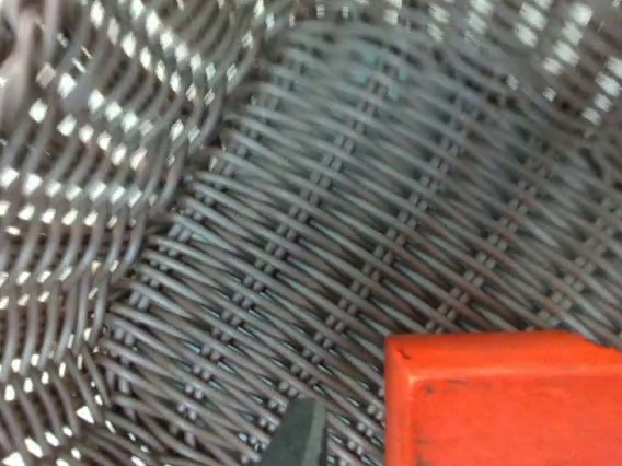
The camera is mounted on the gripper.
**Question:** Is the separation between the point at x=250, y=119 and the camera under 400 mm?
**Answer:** Yes.

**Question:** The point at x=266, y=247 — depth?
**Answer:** 177 mm.

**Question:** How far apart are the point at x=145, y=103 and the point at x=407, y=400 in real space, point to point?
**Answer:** 90 mm.

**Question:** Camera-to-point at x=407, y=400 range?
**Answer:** 127 mm.

